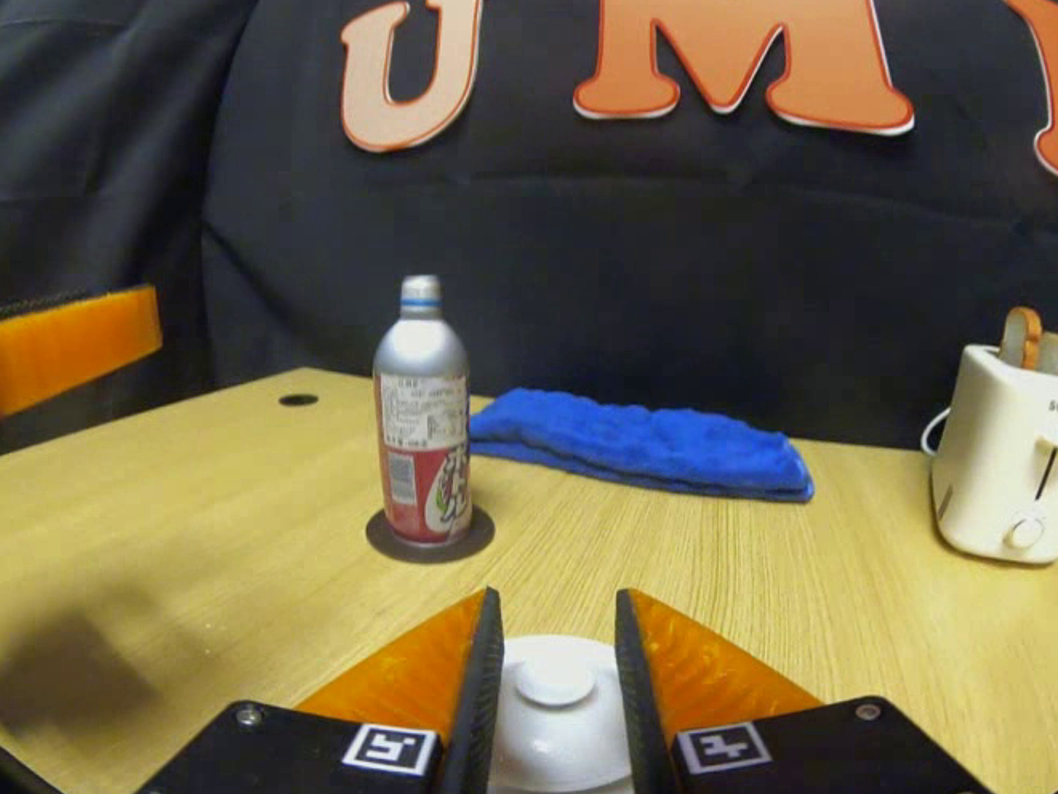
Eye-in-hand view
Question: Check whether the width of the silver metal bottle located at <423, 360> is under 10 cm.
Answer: yes

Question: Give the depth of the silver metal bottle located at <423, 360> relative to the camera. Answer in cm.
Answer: The silver metal bottle located at <423, 360> sits about 28.9 cm away.

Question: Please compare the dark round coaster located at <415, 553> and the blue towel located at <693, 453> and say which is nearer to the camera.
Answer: Pretty sure it's the dark round coaster.

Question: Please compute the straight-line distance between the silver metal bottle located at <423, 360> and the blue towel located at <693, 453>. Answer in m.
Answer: 0.285 m

